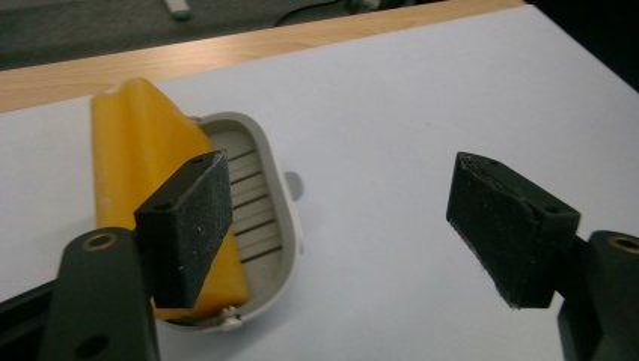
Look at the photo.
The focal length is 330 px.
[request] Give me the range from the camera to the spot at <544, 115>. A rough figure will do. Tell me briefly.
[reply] About 370 mm.
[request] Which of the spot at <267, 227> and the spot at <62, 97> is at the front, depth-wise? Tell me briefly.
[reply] The spot at <267, 227> is closer.
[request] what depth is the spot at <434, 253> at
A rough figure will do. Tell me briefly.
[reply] About 251 mm.
